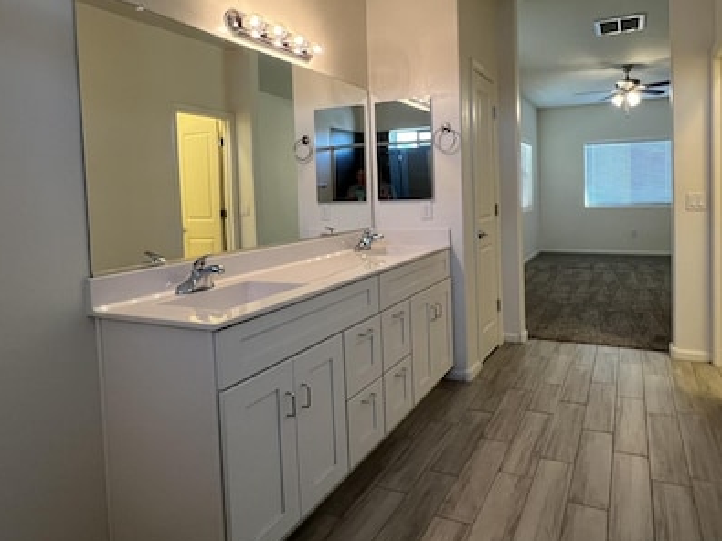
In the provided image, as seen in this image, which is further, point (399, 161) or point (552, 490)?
point (399, 161)

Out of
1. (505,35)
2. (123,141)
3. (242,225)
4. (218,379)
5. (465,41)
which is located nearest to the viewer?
(218,379)

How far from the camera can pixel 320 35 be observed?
2.60 m

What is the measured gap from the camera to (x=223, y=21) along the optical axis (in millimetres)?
2031

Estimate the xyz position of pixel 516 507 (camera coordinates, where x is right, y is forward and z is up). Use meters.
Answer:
(0.61, 1.87, -0.89)

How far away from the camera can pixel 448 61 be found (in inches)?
108

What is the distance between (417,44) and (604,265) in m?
5.21

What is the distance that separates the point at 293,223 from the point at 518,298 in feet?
6.44

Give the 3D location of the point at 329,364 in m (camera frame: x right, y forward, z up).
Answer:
(-0.10, 1.90, -0.34)

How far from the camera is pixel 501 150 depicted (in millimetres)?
3521

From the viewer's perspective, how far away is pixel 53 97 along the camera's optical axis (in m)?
1.55

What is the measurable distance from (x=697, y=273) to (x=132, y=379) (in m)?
3.24

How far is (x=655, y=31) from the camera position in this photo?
13.4ft

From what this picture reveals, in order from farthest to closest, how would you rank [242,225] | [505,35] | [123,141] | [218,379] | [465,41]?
[505,35] → [465,41] → [242,225] → [123,141] → [218,379]

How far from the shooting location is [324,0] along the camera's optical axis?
261 cm

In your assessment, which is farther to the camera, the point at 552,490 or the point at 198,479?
the point at 552,490

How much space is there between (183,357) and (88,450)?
526 millimetres

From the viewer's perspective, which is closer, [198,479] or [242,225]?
[198,479]

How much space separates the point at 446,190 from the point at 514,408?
1315 mm

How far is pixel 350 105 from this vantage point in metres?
2.91

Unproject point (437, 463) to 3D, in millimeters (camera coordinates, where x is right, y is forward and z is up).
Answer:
(364, 2225, -848)

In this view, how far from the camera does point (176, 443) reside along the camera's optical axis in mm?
1579

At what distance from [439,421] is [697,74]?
272cm
